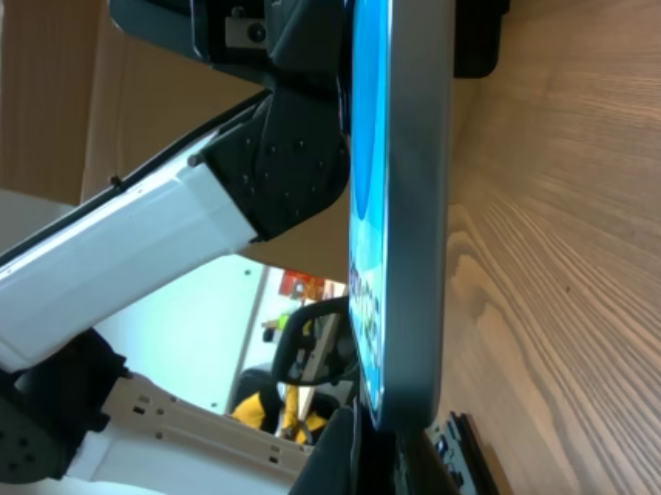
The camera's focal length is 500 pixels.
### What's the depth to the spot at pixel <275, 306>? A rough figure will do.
roughly 98 inches

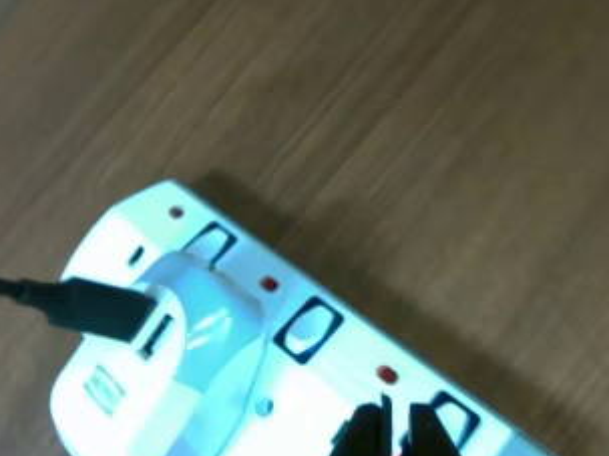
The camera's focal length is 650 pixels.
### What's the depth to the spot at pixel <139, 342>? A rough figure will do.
roughly 8 inches

